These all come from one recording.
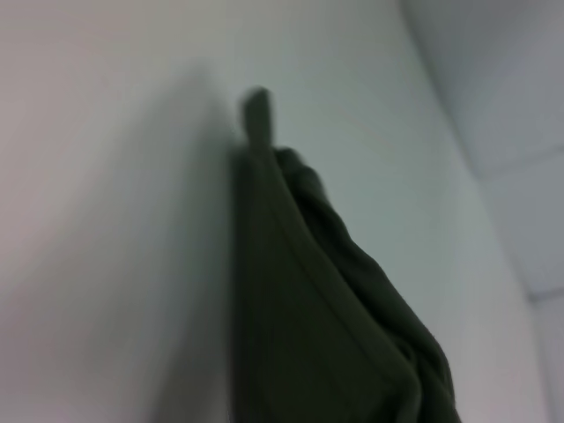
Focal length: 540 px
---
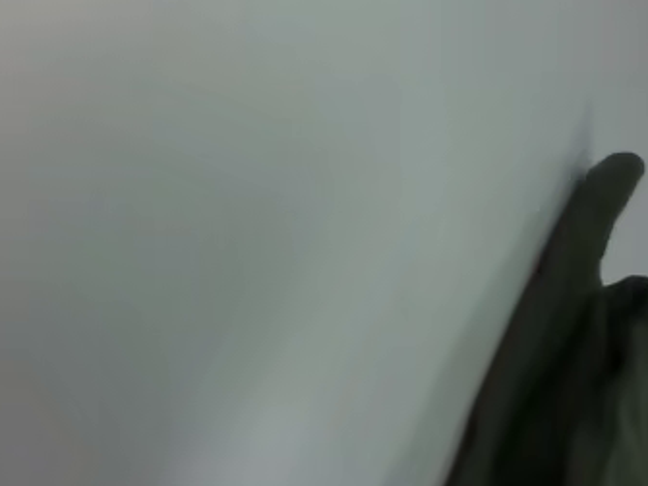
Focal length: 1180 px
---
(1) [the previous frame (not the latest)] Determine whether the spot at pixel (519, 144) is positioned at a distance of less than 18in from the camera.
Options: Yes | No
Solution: No
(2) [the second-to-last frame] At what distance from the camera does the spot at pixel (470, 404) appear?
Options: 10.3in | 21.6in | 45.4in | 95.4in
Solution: 21.6in
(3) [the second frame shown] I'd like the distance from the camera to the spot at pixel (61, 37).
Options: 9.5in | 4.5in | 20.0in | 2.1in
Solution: 4.5in
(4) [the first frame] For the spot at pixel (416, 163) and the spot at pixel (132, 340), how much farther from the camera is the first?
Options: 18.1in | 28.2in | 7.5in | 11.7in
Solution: 18.1in
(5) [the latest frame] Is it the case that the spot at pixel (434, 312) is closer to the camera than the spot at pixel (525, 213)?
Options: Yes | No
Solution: Yes
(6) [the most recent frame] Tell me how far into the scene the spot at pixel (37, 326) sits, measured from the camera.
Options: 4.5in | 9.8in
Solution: 4.5in
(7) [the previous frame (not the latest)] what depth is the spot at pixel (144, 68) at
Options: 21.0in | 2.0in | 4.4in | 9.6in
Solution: 9.6in
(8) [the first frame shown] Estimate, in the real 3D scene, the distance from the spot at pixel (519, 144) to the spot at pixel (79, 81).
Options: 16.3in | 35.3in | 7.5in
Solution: 35.3in
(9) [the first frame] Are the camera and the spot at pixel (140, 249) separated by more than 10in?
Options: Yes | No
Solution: No
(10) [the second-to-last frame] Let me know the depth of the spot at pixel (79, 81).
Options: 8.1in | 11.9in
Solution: 8.1in
